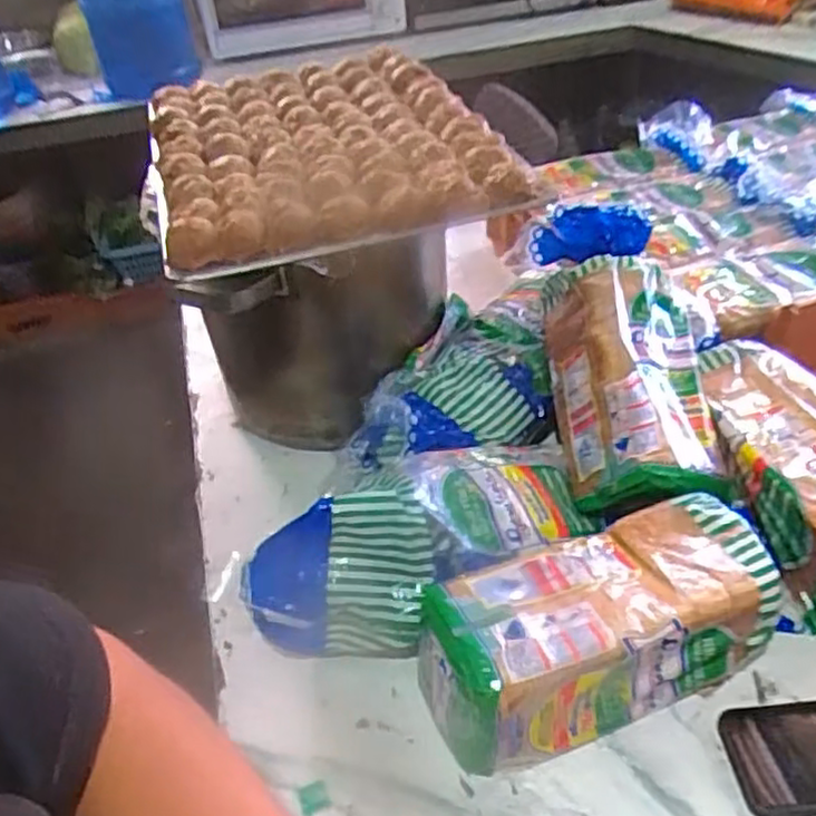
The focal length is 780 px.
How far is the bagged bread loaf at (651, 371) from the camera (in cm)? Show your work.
Endpoints: (597, 258), (656, 501)
True span ≈ 24.9 cm
Apparent span = √((656 − 597)² + (501 − 258)²) = 250 px
Depth = focal length × true span ÷ apparent span = 780 × 24.9 ÷ 250 = 77.7 cm
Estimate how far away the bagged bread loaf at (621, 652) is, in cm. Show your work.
Endpoints: (424, 701), (779, 571)
True span ≈ 29.6 cm
Apparent span = √((779 − 424)² + (701 − 571)²) = 378 px
Depth = focal length × true span ÷ apparent span = 780 × 29.6 ÷ 378 = 61.1 cm
